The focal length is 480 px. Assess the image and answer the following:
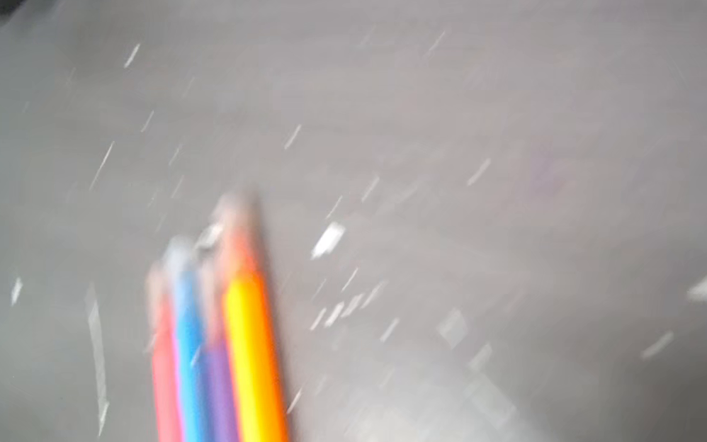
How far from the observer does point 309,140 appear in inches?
8.42

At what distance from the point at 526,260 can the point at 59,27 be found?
38.2 cm

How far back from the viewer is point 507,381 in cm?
14.2

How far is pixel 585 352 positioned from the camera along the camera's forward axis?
12.9 cm

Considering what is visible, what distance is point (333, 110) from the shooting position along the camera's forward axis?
0.209 metres

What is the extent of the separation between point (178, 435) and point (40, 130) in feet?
0.873

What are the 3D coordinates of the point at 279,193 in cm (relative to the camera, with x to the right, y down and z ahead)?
(-3.2, -1.0, 22.0)

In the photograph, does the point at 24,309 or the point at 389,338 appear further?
the point at 24,309

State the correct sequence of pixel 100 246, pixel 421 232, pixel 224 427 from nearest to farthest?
pixel 421 232, pixel 224 427, pixel 100 246

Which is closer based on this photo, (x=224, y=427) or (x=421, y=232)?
(x=421, y=232)

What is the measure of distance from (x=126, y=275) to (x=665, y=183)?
0.268m

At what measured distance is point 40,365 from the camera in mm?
329

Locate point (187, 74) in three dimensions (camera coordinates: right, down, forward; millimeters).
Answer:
(-87, -72, 278)

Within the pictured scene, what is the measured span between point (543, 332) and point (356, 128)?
0.348 ft

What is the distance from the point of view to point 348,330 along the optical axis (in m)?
0.184

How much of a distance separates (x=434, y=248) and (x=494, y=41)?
0.232 ft

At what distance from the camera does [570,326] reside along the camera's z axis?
0.133m

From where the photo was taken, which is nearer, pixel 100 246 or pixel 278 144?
pixel 278 144

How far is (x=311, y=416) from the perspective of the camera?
0.616 ft

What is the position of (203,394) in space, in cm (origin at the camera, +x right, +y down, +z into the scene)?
(-6.5, 7.3, 21.4)

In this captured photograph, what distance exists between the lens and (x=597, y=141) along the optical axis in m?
0.139

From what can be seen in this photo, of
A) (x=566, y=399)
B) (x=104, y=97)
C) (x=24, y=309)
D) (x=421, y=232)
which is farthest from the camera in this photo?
(x=24, y=309)

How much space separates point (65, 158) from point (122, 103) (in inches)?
2.70
